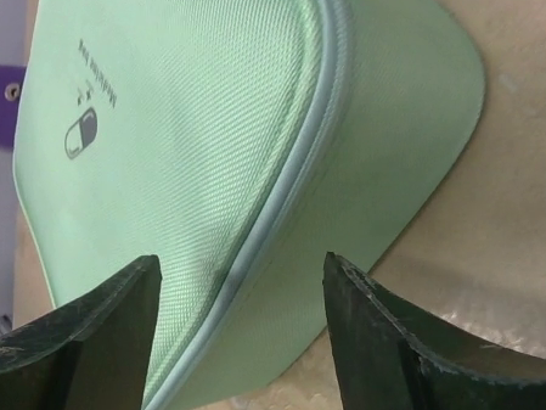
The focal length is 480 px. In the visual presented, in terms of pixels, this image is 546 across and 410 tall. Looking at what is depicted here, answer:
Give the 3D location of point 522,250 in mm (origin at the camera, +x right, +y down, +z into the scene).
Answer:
(86, 16, 171)

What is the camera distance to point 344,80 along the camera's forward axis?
0.418 ft

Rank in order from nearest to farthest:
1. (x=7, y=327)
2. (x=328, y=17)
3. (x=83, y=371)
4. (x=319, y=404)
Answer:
(x=83, y=371) < (x=328, y=17) < (x=319, y=404) < (x=7, y=327)

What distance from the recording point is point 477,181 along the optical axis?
0.18 metres

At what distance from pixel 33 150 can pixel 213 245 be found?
0.631 feet

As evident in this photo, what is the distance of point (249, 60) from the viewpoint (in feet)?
0.46

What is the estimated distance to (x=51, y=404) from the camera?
0.213ft

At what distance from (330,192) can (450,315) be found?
0.261 feet

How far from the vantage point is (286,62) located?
5.08 inches

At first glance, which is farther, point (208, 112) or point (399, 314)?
point (208, 112)

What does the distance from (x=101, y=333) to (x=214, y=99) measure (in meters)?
0.09

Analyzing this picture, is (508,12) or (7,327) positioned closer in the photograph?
(508,12)

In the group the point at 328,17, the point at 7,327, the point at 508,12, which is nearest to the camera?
the point at 328,17

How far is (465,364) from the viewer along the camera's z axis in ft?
0.22

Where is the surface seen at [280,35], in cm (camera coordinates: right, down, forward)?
(0.2, -4.6, 13.1)

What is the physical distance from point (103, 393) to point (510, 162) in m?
0.15

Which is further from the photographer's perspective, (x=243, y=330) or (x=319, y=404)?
(x=319, y=404)

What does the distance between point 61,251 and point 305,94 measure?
0.606 feet

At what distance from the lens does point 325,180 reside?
144mm

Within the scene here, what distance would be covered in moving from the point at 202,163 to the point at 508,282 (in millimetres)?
116

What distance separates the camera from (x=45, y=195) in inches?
10.64

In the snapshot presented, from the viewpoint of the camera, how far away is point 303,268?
0.17 m

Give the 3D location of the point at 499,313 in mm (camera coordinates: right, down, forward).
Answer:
(81, 39, 176)
